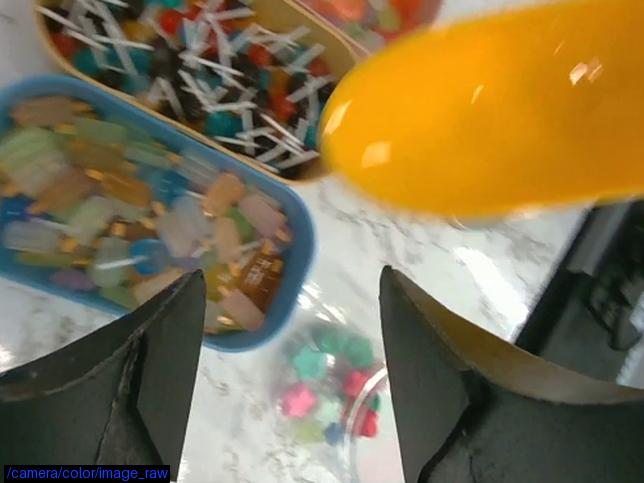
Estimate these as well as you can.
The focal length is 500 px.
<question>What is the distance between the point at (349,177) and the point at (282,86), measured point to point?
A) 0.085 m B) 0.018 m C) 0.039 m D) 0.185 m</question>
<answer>D) 0.185 m</answer>
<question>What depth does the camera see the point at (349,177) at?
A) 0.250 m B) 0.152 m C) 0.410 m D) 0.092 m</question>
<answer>B) 0.152 m</answer>
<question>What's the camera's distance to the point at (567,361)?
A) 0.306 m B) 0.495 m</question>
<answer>B) 0.495 m</answer>
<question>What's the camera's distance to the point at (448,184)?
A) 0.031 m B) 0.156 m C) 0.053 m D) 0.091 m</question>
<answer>B) 0.156 m</answer>
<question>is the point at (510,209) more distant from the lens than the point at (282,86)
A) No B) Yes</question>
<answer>A) No</answer>
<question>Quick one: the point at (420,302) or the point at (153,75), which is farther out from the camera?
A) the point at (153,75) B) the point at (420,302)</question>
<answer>A) the point at (153,75)</answer>
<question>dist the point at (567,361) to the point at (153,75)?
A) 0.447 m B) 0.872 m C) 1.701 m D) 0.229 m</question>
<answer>A) 0.447 m</answer>
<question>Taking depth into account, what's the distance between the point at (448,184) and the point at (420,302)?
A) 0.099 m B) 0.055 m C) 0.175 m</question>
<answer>B) 0.055 m</answer>
